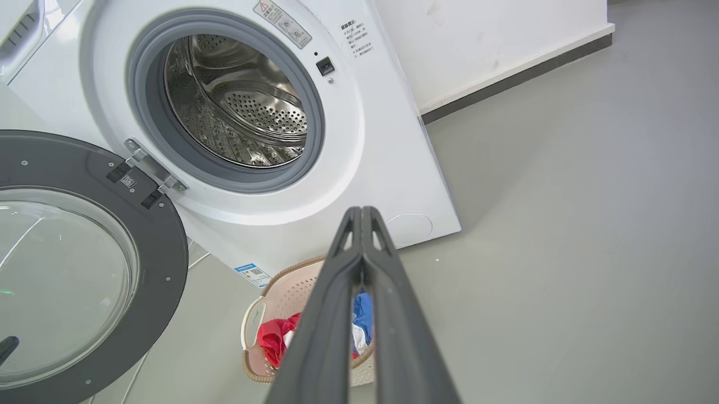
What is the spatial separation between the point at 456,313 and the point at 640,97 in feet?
2.462

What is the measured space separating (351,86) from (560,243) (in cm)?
51.0

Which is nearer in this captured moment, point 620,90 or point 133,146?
point 133,146

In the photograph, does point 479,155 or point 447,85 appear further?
point 447,85

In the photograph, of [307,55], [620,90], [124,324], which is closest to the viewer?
[307,55]

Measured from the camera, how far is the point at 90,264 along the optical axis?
0.467 meters

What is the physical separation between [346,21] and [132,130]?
449mm

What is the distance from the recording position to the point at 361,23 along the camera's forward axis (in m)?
0.370

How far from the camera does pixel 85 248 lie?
0.460 m

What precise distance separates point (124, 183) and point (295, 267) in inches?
14.57

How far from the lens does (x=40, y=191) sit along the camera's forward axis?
1.365 ft

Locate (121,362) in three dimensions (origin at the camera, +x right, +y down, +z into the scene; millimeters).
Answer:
(-446, 311, 509)

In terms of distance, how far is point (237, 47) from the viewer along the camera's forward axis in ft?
2.426

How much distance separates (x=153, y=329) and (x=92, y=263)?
175 mm

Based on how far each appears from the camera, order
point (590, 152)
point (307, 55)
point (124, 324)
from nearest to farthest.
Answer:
point (307, 55) < point (124, 324) < point (590, 152)

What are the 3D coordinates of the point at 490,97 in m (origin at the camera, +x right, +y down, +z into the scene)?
(0.495, -0.375, 1.014)

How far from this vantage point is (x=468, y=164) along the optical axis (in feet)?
2.750

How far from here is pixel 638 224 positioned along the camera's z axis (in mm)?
499

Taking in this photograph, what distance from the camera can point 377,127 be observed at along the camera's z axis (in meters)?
0.471

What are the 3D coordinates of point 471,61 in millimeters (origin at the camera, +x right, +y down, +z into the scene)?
(392, -471, 935)

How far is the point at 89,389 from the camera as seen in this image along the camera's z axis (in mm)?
470

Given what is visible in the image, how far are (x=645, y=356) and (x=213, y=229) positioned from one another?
82.8cm
